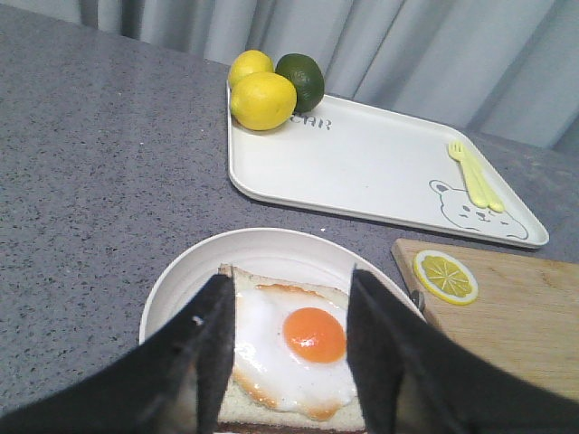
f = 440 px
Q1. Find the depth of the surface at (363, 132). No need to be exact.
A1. around 0.60 m

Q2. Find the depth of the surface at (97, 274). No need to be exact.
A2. around 0.30 m

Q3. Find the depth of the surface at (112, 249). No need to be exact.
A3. around 0.32 m

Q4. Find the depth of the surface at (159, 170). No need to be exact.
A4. around 0.40 m

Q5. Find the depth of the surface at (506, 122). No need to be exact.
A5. around 0.82 m

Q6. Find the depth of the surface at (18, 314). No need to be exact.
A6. around 0.26 m

